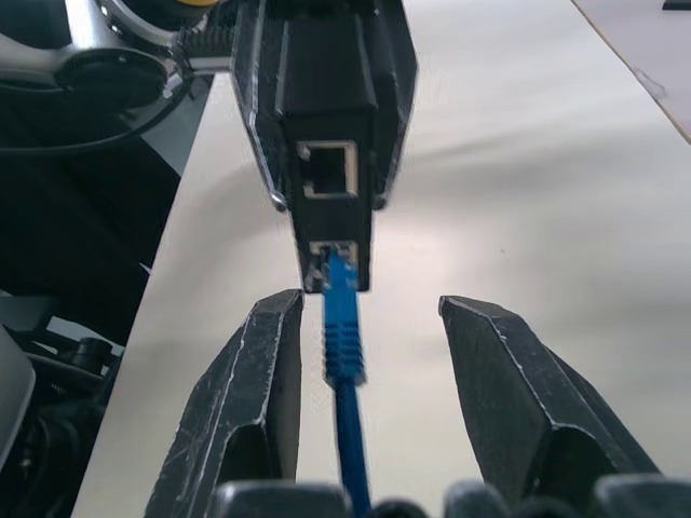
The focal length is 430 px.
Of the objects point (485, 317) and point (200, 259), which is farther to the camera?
point (200, 259)

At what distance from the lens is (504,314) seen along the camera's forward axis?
7.9 centimetres

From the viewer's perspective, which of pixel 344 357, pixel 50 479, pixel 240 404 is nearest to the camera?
pixel 240 404

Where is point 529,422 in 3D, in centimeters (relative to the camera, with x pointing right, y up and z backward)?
(2.8, -2.4, -6.3)

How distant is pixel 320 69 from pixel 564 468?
0.267 ft

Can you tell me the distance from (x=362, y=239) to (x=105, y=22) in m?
0.22

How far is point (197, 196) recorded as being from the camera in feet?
1.23

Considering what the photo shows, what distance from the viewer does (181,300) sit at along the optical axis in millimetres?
306

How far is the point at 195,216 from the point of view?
1.176 feet

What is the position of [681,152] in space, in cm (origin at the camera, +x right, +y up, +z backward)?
(21.0, 6.5, -25.9)

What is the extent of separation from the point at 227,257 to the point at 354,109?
0.838 ft

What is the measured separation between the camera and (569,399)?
0.06 m

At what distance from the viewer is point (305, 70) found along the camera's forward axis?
0.280 ft

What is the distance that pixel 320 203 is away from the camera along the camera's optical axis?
9.1cm

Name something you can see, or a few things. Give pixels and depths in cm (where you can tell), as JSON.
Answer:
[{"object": "small black box", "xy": [328, 120], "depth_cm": 8.0}, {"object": "blue Ethernet cable", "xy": [343, 357]}]

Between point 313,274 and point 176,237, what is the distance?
0.27 metres

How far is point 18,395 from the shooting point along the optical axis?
28.1 cm

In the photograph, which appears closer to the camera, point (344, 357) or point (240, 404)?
point (240, 404)
